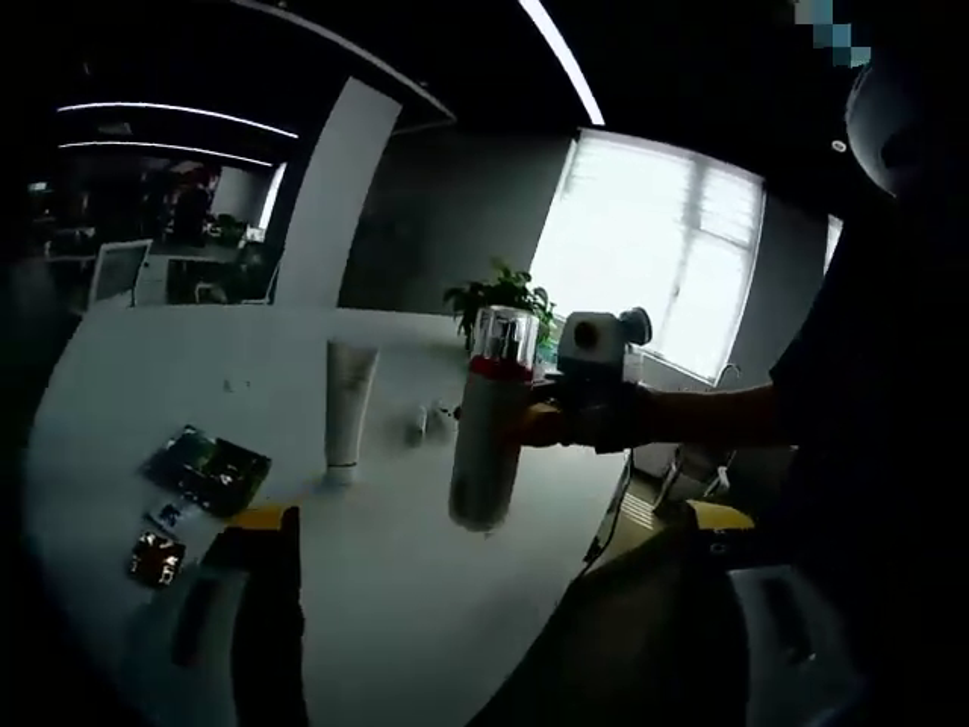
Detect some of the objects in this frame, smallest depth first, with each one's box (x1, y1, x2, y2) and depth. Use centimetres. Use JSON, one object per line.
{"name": "white squeeze tube", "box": [450, 306, 539, 532], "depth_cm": 21.1}
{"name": "white wrist-mounted camera", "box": [557, 307, 653, 380], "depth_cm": 28.0}
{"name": "white squeeze tube", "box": [326, 342, 379, 485], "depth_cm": 31.1}
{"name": "green potted plant", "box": [444, 259, 556, 350], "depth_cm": 112.6}
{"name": "office chair", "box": [194, 242, 279, 304], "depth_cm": 162.5}

